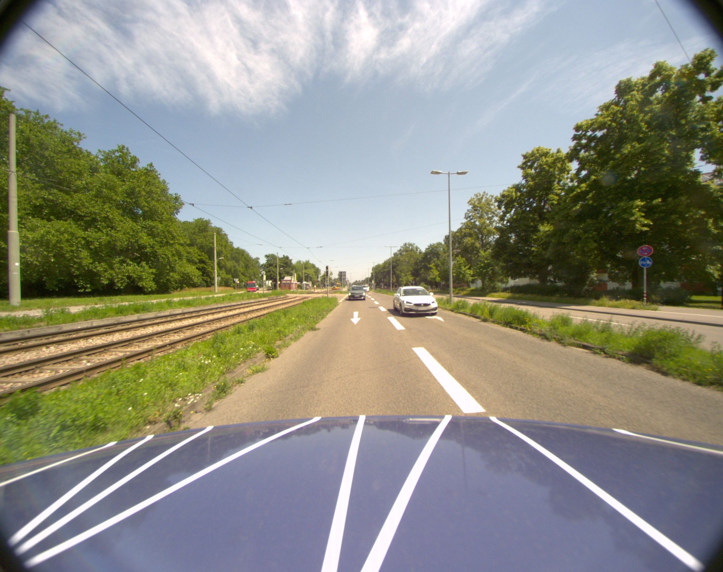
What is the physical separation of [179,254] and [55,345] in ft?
169

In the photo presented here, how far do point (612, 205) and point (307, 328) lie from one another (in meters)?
28.2

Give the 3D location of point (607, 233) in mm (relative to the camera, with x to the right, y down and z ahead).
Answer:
(18021, -4106, 18718)

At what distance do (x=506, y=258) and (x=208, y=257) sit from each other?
2899 inches

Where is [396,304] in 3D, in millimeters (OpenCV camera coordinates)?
(1869, 851, 14154)

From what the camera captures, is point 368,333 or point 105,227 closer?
point 368,333

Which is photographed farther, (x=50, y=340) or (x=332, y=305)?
(x=332, y=305)

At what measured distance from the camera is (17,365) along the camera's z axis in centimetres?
524

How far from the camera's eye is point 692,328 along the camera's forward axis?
9.72 meters

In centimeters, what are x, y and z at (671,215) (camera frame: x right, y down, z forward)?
(2014, -475, 1656)

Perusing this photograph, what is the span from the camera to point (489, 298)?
96.9 ft

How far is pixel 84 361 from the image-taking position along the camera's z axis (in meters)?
5.59

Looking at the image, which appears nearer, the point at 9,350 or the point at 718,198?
the point at 9,350

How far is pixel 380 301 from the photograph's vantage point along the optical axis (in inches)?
1006

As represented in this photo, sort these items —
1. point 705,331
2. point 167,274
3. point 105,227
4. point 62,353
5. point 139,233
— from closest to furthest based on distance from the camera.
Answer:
point 62,353 < point 705,331 < point 105,227 < point 139,233 < point 167,274

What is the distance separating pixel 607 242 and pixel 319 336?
23174 mm

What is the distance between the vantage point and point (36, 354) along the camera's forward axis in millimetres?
5972

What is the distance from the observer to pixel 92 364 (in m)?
5.46

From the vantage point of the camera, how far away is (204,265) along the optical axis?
70.6m

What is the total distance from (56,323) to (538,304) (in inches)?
1090

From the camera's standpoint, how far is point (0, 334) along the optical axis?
24.0 feet

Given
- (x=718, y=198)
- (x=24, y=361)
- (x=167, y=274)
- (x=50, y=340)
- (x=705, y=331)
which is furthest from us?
(x=167, y=274)

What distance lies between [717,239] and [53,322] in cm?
3754
